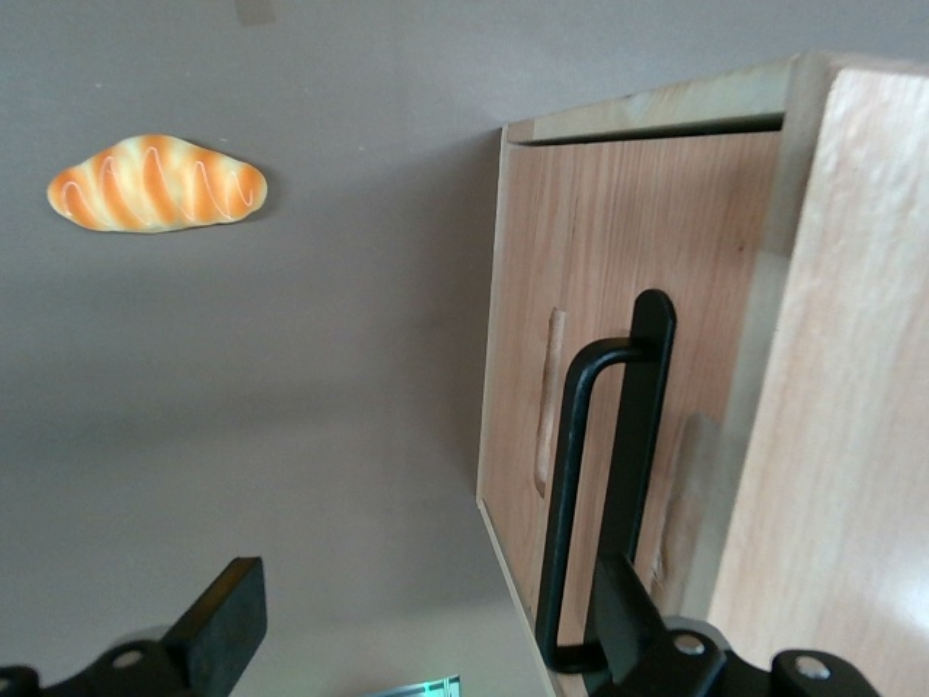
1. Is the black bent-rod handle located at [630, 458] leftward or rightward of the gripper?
Right
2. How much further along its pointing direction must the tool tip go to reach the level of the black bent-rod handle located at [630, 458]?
7.9 centimetres
